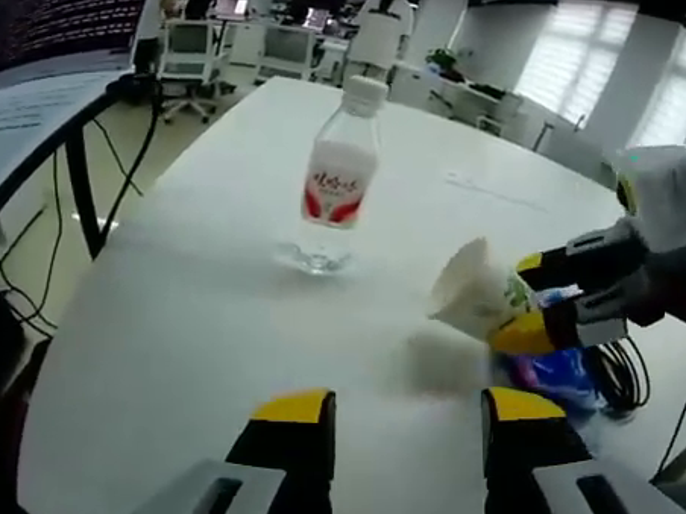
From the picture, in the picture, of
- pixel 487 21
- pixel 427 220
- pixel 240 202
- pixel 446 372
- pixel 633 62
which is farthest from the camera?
pixel 487 21

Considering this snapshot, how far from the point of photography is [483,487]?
6.69 inches

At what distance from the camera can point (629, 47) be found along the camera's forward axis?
1.811m

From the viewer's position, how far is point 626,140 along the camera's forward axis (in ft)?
6.666

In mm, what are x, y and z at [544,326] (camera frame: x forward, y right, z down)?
(169, 124, 45)

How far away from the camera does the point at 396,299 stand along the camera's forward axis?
12.04 inches

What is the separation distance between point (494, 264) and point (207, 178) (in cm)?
36.5

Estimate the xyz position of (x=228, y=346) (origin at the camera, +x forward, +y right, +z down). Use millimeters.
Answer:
(229, -90, 67)

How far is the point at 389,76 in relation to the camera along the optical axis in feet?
9.170

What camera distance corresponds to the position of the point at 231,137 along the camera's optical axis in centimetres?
50.7

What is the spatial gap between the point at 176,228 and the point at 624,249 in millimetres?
408

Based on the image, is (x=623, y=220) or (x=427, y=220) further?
(x=427, y=220)

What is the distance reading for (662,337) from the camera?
0.339 m

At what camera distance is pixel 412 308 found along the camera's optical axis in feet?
0.984

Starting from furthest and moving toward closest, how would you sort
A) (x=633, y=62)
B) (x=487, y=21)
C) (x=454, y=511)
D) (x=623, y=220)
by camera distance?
(x=487, y=21)
(x=633, y=62)
(x=623, y=220)
(x=454, y=511)

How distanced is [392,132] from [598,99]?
3.393m

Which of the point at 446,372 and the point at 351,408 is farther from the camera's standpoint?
the point at 446,372

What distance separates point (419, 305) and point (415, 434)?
0.134 metres

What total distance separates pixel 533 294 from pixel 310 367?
0.177 m

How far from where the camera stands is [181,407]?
0.599 ft

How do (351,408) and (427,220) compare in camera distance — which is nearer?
(351,408)

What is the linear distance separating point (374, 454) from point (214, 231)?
0.259m

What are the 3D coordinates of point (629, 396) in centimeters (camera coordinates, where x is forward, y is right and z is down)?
(22.8, 31.0, 16.5)
